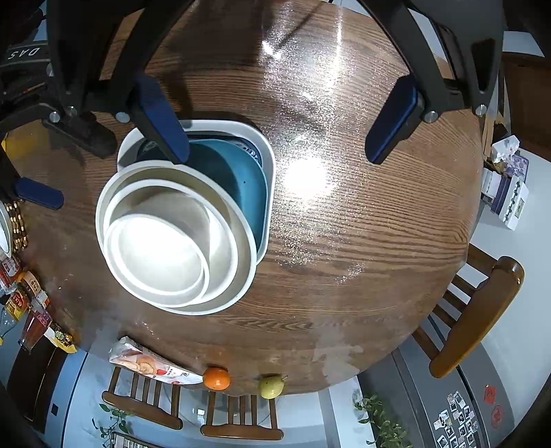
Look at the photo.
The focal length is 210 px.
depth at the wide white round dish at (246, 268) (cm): 15.6
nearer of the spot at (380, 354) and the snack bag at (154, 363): snack bag at (154, 363)
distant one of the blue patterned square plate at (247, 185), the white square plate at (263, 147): blue patterned square plate
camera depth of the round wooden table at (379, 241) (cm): 24.0
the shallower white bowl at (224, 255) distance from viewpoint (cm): 15.7
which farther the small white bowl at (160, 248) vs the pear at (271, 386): pear
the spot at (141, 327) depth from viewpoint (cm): 30.8
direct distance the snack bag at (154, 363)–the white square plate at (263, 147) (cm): 45.9
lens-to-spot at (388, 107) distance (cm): 7.6
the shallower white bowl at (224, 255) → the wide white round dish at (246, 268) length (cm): 2.0
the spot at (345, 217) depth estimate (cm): 22.1
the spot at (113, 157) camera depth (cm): 17.1
